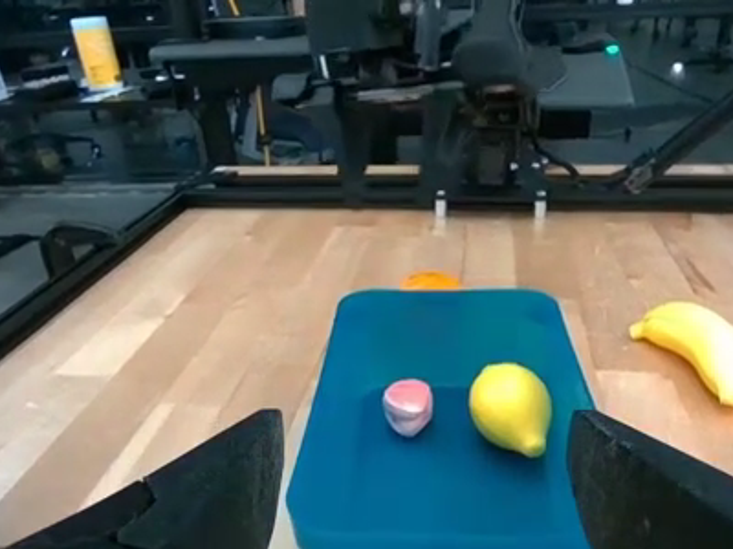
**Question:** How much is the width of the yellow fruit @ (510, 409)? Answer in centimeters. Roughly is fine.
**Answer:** roughly 4 cm

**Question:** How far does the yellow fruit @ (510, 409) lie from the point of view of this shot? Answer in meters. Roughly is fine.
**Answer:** roughly 0.31 m

